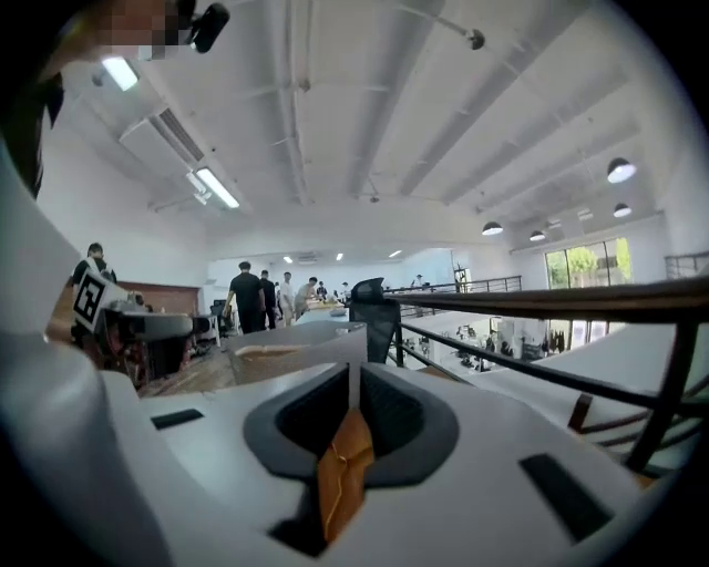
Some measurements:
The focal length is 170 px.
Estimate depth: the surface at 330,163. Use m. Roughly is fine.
The estimated depth of the surface at 330,163 from the camera is 2.8 metres.
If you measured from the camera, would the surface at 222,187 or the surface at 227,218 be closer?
The nearer to the camera, of the surface at 222,187 and the surface at 227,218, is the surface at 222,187.
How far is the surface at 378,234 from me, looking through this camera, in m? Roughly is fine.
As far as I can tell, the surface at 378,234 is 4.3 metres from the camera.
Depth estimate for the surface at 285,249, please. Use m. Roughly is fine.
In this image, the depth of the surface at 285,249 is roughly 3.9 metres.
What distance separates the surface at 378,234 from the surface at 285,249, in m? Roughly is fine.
A straight line from the surface at 378,234 to the surface at 285,249 would be 2.4 metres long.
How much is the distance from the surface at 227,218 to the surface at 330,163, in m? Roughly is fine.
The distance from the surface at 227,218 to the surface at 330,163 is 3.1 metres.
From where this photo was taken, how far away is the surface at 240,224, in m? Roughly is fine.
From the lens, the surface at 240,224 is about 3.7 metres away.
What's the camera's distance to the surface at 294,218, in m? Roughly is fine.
The depth at the surface at 294,218 is 4.0 metres.
